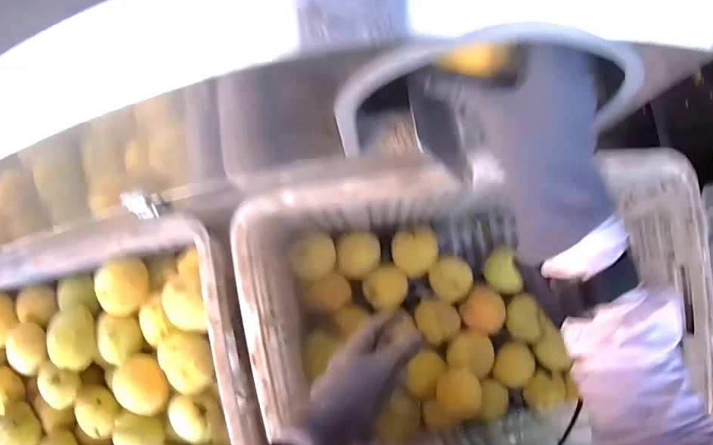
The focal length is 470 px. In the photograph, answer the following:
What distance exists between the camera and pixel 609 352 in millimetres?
260

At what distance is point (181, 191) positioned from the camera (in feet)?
1.456

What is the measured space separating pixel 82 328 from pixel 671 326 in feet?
2.005

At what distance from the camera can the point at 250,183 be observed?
0.473 m

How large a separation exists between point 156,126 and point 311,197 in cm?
23.2

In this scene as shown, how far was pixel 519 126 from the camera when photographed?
276 millimetres

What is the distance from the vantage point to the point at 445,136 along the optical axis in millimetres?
386

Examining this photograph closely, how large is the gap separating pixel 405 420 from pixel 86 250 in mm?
488

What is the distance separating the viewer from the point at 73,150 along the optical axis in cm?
53.8

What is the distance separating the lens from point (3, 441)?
467 millimetres

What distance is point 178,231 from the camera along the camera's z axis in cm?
47.8

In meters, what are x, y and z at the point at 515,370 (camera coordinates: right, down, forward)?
(0.241, 0.221, 0.651)

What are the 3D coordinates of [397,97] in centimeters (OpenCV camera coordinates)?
(3.3, -10.9, 39.2)

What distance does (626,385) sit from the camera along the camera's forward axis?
25.3cm

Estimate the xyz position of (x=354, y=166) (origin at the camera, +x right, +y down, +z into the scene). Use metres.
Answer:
(-0.002, -0.056, 0.463)
